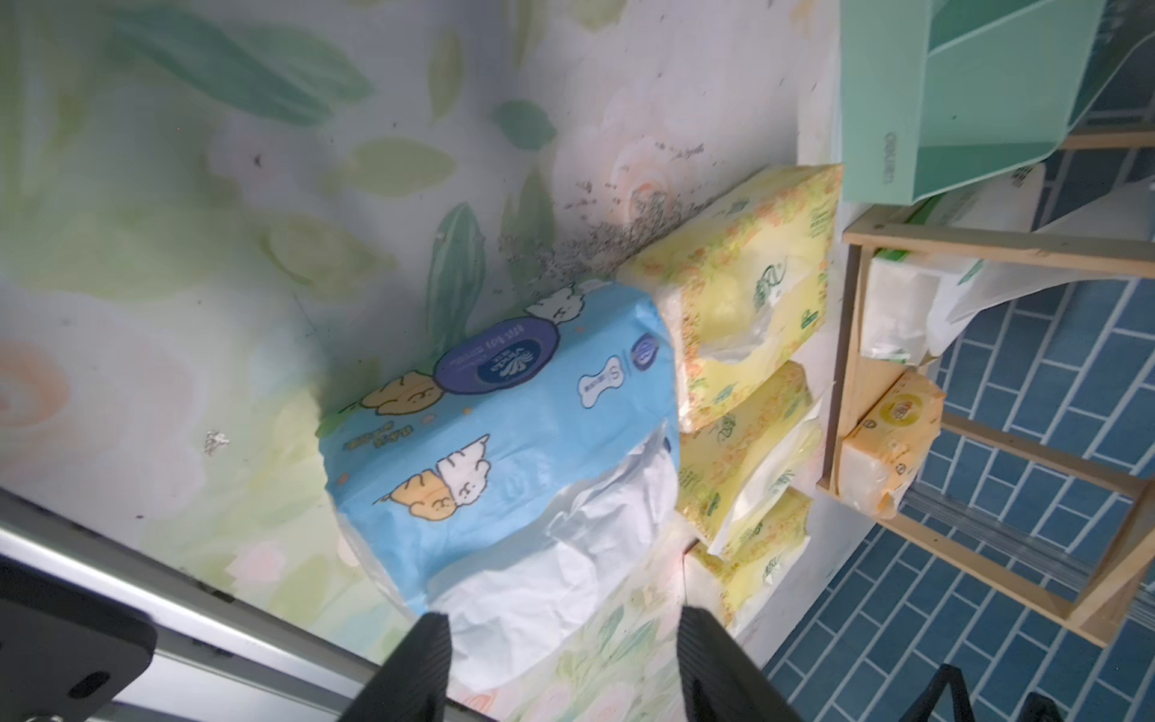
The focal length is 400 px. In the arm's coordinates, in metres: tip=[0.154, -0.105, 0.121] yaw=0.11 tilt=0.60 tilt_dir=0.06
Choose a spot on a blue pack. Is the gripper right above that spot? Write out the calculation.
Blue pack: at (500, 439)
Spot straight below the gripper: (468, 473)
Gap right in the image ≈ 0.013 m
Gap up in the image ≈ 0.008 m
Image right, in the arm's axes = (cos(yaw), sin(yaw)) = (cos(0.11), sin(0.11)) = (0.994, 0.110)
Image up, in the arm's axes = (-sin(yaw), cos(yaw)) = (-0.110, 0.994)
Move = gap right × image right + gap up × image up = 0.013 × (0.994, 0.110) + 0.008 × (-0.110, 0.994) = (0.012, 0.009) m
New position = tip + move = (0.154, -0.105) + (0.012, 0.009) = (0.166, -0.096) m
Distance to move = √(0.012² + 0.009²) = 0.015 m
Lined up (within 0.02 m)? 0.015 < 0.02, so yes
